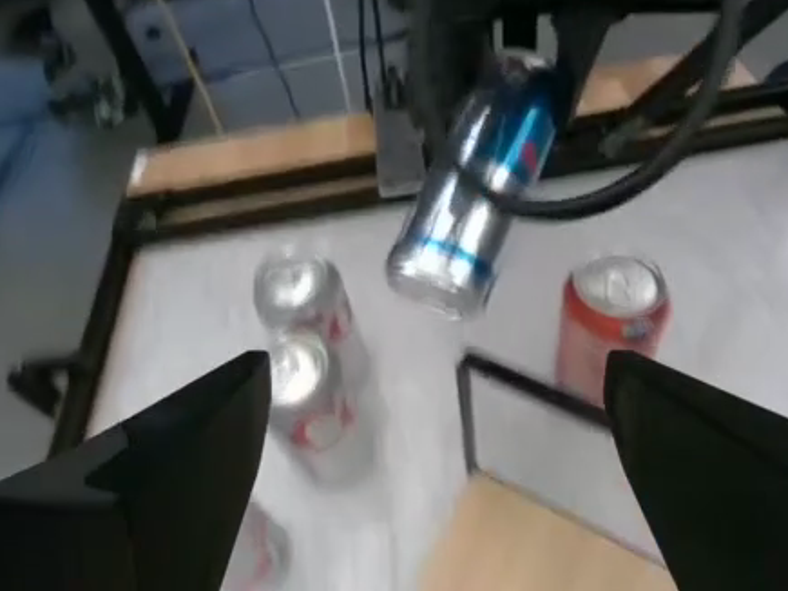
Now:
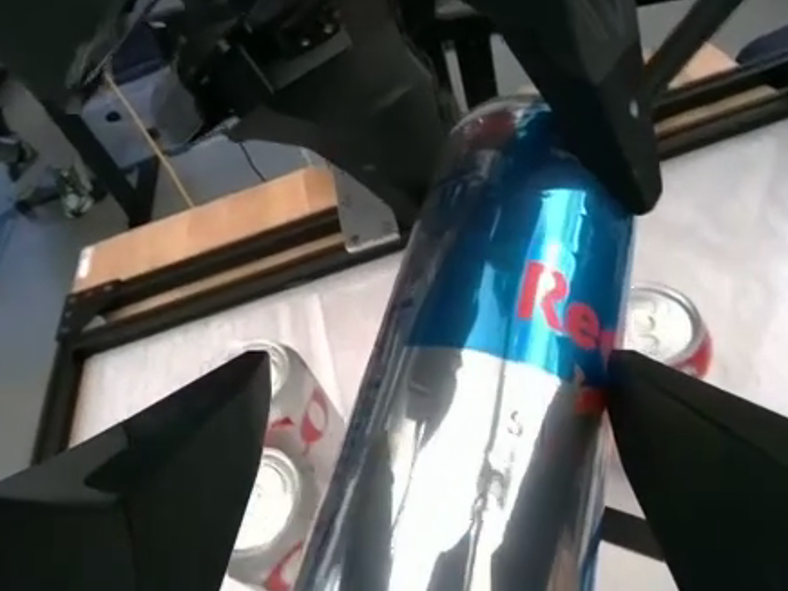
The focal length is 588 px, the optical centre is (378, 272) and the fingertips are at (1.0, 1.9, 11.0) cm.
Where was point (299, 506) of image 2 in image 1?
[326, 382]
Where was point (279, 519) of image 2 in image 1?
[308, 386]
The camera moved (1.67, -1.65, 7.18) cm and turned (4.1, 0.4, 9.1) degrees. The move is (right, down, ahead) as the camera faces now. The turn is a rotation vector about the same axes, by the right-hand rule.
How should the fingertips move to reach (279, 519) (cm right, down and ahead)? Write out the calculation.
Same point in image 1: (308, 386)
Lens distortion: small
Without the rotation = (308, 386) rotated by (-4.1, -0.4, -9.1) degrees = (325, 441)
Shift in y = 441 − 519 = -78 px
Pixels from centre = 441 − 272 = 169 px
Depth = (focal length × move down − pixels from centre × move ahead) ÷ shift = (588 × (-1.65) − 169 × 7.18) ÷ (-78) = (-970.2 − 1213.42) ÷ (-78) = -2183.62 ÷ (-78) = 28.0 cm
Right of the camera = (x − centre x) × depth ÷ focal length = (279 − 378) × 28.0 ÷ 588 = -4.7 cm
Down from the camera = (y − centre y) × depth ÷ focal length = (519 − 272) × 28.0 ÷ 588 = 11.8 cm
From the fingertips = (right, down, depth) − fingertips = (-4.7, 11.8, 28.0) − (1.0, 1.9, 11.0) = (-5.7, 9.9, 17.0) cm
Would closing now pinch that exact spot? no
